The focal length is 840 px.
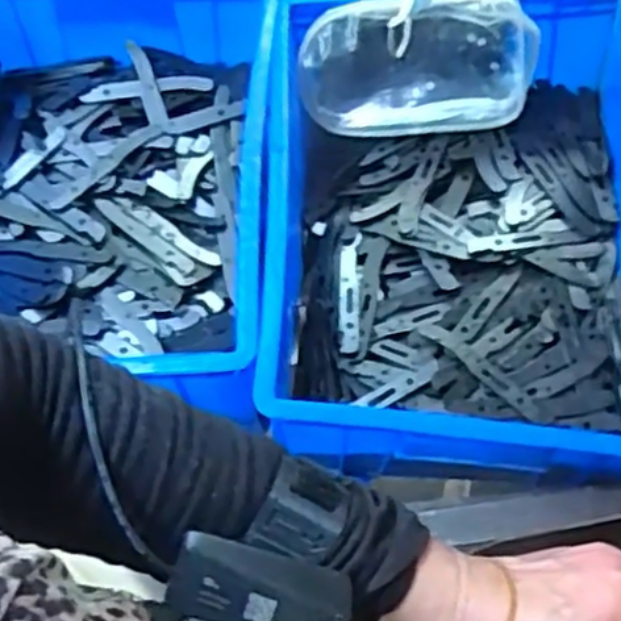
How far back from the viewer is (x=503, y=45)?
710mm

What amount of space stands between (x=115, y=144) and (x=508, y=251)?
14.25 inches

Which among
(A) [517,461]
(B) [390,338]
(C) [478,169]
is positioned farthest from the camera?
(C) [478,169]

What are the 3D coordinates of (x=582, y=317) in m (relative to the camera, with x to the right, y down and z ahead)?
(0.214, 0.006, 0.661)

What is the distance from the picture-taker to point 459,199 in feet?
2.459

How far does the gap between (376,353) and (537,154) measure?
230 mm

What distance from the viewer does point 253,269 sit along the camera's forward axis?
0.620m

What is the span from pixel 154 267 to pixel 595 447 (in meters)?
0.389

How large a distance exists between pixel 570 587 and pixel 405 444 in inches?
8.13

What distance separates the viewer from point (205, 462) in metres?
0.349

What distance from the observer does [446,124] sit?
75.8cm

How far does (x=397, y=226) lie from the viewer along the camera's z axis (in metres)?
0.721

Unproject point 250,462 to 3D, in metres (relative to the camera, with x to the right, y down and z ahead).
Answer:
(-0.025, 0.065, 0.357)

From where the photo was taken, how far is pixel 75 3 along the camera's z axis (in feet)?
2.628

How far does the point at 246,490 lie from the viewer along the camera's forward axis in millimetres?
351

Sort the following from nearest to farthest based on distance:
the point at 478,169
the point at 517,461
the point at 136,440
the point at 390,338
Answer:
1. the point at 136,440
2. the point at 517,461
3. the point at 390,338
4. the point at 478,169

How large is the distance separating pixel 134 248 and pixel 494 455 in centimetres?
35.8

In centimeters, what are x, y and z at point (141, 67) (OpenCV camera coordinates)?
(-15.8, -22.7, 82.4)

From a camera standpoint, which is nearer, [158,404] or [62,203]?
[158,404]

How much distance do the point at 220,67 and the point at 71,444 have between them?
57.8cm

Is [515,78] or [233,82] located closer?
[515,78]

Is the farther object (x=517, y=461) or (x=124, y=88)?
(x=124, y=88)

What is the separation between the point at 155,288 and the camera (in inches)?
28.02
